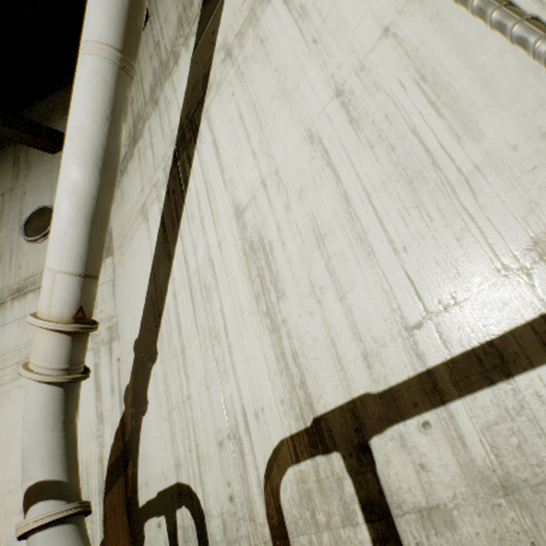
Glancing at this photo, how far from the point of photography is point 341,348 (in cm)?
233

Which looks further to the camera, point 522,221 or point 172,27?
point 172,27

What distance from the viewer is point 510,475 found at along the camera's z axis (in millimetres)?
1532

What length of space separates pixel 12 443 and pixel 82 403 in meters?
1.20

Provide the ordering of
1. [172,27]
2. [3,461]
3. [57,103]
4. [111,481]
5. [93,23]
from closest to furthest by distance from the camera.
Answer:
[93,23] → [111,481] → [3,461] → [172,27] → [57,103]

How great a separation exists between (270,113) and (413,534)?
3.18 meters

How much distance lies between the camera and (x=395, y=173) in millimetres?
2300

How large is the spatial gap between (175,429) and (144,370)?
1.11m

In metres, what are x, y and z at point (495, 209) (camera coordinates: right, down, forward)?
(1.01, -0.28, 1.83)

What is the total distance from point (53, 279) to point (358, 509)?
3.26 m

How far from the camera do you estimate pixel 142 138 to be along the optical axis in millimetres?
6106

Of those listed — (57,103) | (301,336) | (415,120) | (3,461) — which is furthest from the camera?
(57,103)

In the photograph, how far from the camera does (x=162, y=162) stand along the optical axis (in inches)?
207

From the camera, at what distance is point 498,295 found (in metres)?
1.73

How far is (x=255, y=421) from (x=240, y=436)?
0.22 metres

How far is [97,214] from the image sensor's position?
3.73 metres

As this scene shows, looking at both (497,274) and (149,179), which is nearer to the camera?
(497,274)

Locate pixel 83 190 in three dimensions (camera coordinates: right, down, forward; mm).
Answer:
(-1774, -755, 3630)

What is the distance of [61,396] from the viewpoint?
11.9 feet

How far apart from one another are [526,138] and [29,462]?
448 cm

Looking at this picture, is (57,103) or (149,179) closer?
(149,179)

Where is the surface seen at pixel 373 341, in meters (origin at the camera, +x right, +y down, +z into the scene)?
(0.57, 0.40, 2.17)

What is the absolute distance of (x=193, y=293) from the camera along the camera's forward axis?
3.94m
